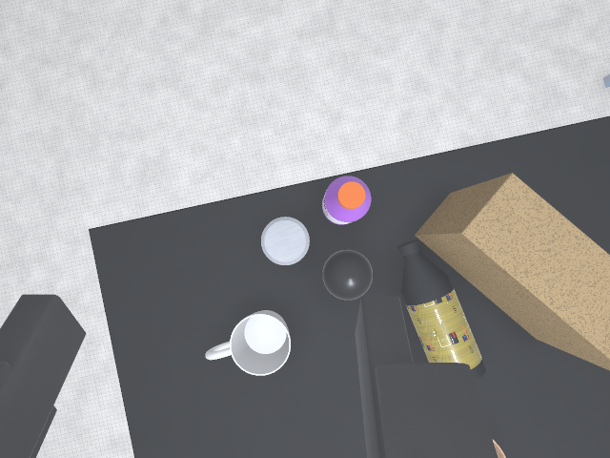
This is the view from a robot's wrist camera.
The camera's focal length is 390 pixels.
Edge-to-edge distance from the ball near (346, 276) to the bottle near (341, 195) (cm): 3.5 cm
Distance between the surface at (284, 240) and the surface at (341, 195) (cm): 8.1 cm
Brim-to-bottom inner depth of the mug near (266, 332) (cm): 6.3 cm
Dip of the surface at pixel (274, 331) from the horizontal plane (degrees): 0°
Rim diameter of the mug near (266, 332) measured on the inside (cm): 7.2 cm
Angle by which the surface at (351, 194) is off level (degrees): 0°
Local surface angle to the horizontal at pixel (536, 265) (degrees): 0°
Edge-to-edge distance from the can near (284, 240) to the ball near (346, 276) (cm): 3.0 cm
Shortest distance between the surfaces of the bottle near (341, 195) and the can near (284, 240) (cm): 3.4 cm
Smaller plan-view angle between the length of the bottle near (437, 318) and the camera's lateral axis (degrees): 68°
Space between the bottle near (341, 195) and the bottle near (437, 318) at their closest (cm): 6.5 cm
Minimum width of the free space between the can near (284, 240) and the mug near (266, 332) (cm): 6.8 cm
